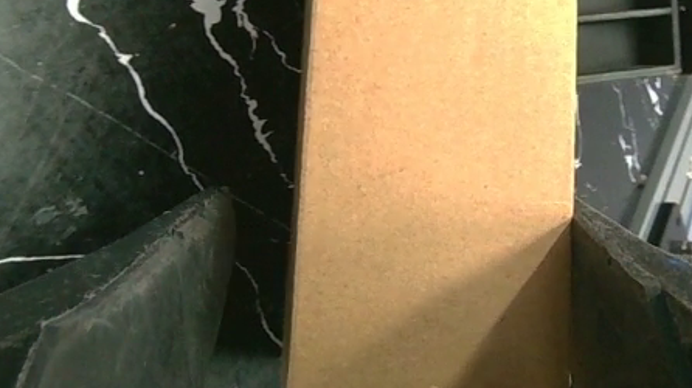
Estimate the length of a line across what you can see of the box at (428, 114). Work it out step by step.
Actual size ≈ 4.8 cm
Edges: (303, 113), (574, 117)
Apparent size = √((574 − 303)² + (117 − 113)²) = 271 px
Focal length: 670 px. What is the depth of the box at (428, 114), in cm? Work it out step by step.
Depth = focal length × actual size ÷ apparent size = 670 × 4.8 ÷ 271 = 11.9 cm
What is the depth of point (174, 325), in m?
0.108
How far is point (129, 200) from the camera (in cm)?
16.1
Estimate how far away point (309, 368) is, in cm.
10.8
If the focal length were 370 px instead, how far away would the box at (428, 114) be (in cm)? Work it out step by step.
Depth = focal length × actual size ÷ apparent size = 370 × 4.8 ÷ 271 = 6.6 cm
